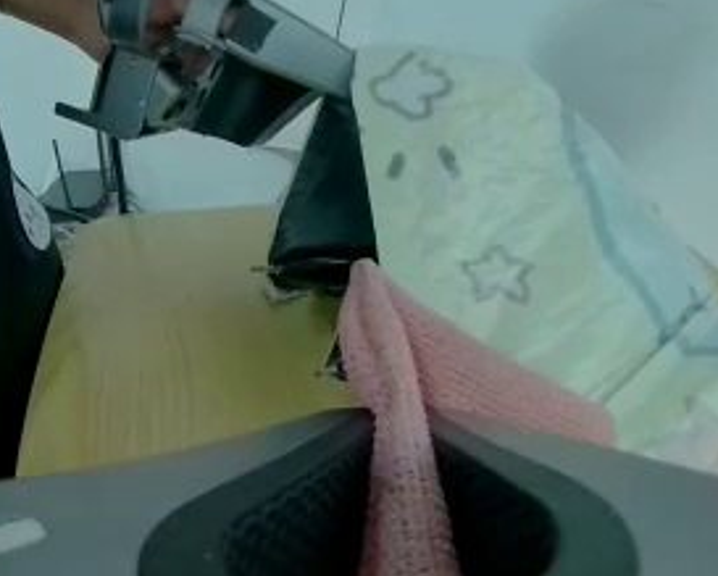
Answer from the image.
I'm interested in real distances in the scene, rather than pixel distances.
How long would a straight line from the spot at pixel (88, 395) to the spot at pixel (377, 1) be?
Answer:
Somewhere around 1083 mm.
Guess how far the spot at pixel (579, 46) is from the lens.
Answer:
454 mm from the camera.
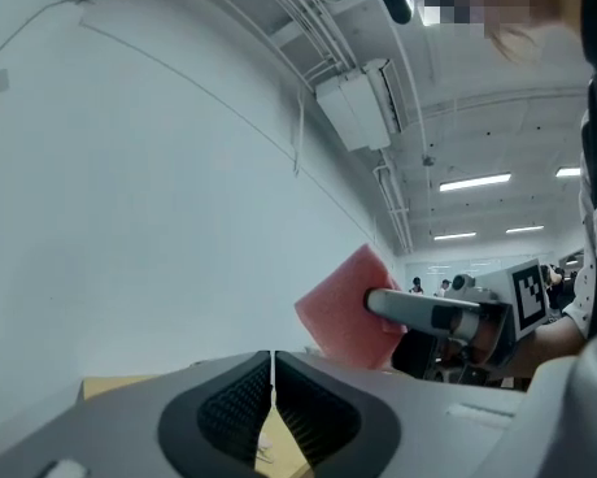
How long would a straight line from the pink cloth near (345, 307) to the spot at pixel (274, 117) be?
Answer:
Somewhere around 1607 mm.
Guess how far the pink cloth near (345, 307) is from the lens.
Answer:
183 mm from the camera.
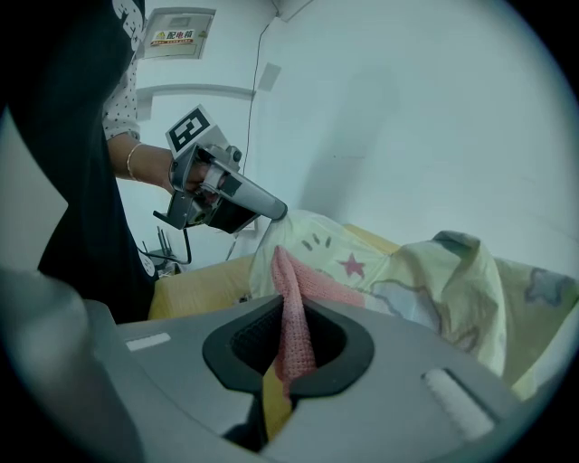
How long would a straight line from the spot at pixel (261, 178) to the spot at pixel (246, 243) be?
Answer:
Somewhere around 550 mm.
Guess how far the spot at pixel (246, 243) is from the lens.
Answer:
1113 mm from the camera.
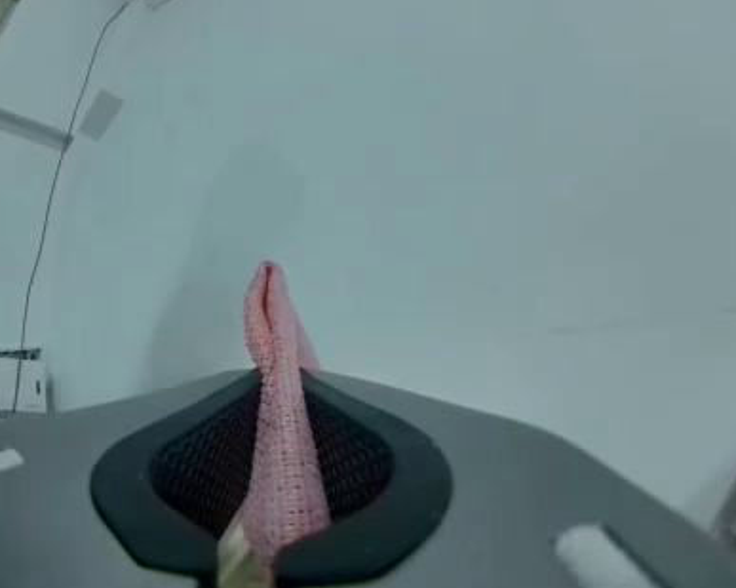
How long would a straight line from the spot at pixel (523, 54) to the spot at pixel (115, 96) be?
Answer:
Somewhere around 1231 mm.
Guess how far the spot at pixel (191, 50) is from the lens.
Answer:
556 mm from the camera.
